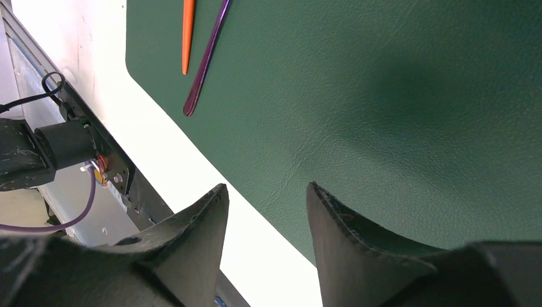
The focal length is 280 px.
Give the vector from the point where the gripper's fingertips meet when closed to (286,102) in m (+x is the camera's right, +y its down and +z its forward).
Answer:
(0.012, -0.055, 0.042)

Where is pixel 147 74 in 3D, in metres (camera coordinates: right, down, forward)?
(-0.126, -0.083, 0.280)

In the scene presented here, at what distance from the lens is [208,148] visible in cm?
26.0

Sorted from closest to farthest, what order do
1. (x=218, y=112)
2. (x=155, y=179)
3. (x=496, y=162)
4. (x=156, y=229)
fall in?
1. (x=156, y=229)
2. (x=496, y=162)
3. (x=218, y=112)
4. (x=155, y=179)

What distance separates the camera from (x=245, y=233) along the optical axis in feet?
0.890

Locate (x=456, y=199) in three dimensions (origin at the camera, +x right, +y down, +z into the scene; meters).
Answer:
(0.099, 0.023, 0.146)

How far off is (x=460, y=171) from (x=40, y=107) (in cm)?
67.2

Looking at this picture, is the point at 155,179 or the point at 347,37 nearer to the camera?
the point at 347,37

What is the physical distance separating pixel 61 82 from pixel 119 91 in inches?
6.12

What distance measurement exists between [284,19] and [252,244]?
199 mm

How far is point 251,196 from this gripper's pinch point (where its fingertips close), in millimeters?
101

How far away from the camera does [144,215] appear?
1.312 feet

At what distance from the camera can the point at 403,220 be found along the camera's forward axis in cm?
16.8

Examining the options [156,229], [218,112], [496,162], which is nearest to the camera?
[156,229]

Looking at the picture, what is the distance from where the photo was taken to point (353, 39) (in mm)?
150

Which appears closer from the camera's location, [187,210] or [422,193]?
[187,210]

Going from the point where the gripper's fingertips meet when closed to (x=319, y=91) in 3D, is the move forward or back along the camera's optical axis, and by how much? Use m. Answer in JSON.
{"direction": "forward", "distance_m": 0.024}

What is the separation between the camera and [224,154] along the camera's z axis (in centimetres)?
24.9

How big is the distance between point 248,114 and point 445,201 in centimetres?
14.2

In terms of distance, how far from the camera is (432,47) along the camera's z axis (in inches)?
5.13

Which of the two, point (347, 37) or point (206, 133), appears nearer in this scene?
point (347, 37)

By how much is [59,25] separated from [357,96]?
1.374 feet

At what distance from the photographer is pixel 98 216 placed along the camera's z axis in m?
0.541

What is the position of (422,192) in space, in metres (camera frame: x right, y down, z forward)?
(0.086, 0.021, 0.156)

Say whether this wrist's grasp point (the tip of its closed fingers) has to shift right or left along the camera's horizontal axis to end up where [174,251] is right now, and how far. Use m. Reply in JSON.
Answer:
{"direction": "left", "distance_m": 0.022}

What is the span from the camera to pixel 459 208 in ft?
0.482

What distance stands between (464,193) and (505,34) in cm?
7.6
